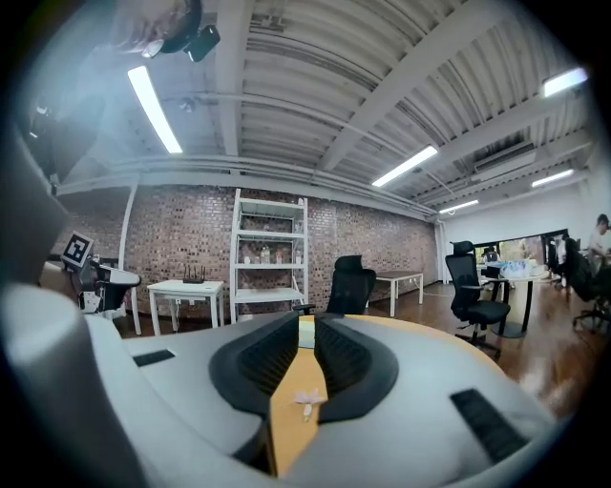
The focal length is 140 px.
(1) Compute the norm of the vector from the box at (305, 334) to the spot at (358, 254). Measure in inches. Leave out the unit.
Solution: 101.9
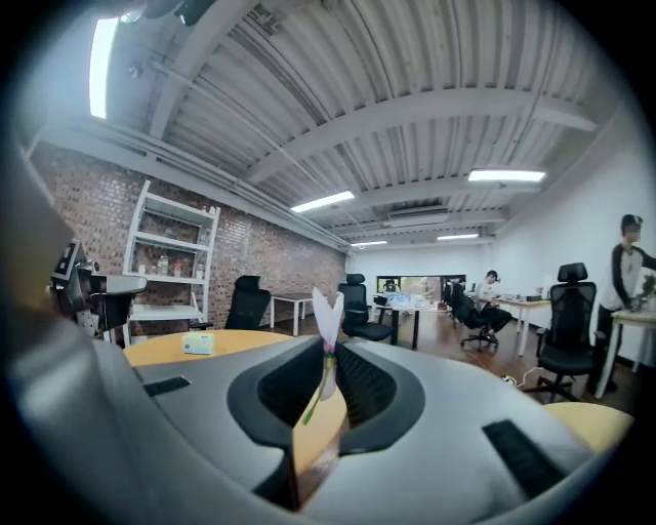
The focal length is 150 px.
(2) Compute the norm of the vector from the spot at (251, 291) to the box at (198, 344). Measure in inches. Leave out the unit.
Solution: 33.1
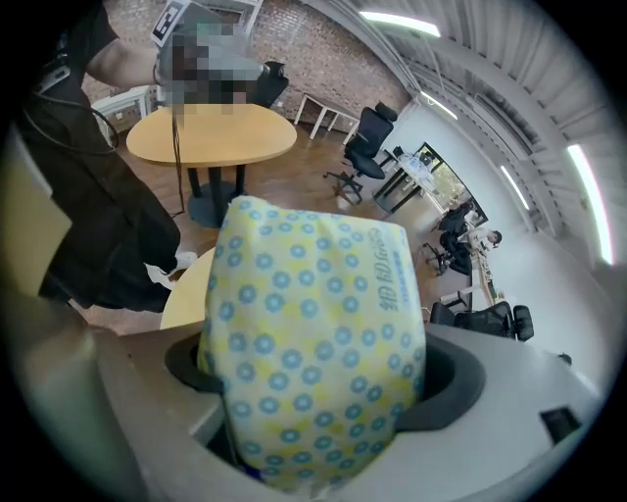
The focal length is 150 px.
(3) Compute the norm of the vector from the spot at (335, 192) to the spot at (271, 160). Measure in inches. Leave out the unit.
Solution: 35.7
